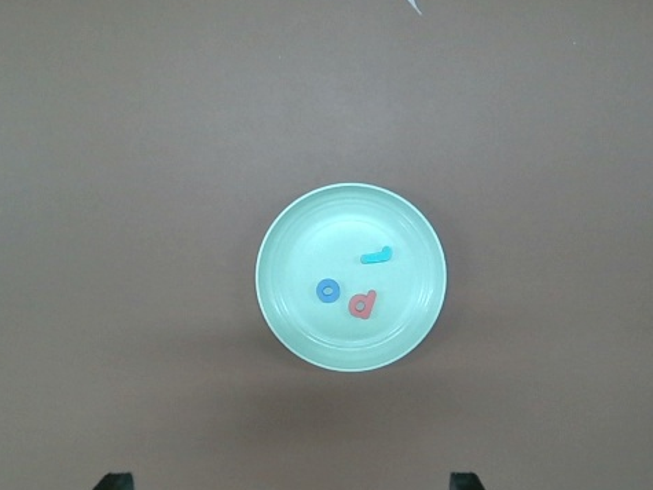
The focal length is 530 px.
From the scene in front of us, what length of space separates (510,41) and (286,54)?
0.230 metres

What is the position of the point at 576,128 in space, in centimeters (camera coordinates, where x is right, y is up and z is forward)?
(26.2, 12.1, 56.3)

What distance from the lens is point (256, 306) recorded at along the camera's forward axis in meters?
0.581

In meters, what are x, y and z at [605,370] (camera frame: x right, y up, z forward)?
(0.311, -0.140, 0.581)

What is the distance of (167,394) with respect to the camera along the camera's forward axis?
588 mm

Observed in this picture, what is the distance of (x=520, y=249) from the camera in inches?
22.56

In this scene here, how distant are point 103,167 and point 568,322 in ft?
1.739

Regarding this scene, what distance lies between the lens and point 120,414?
0.591 meters

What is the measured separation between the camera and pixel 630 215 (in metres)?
0.569

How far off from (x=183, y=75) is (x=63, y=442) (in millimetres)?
431

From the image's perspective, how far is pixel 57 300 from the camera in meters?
0.583

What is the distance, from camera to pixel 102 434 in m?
0.592

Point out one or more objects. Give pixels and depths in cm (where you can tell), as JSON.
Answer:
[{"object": "green plate", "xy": [294, 320], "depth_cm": 57.0}, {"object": "pinkish-red letter", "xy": [362, 306], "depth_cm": 57.4}, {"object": "blue ring", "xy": [326, 289]}]

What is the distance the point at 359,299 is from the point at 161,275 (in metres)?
0.217

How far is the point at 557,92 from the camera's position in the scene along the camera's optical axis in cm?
56.1
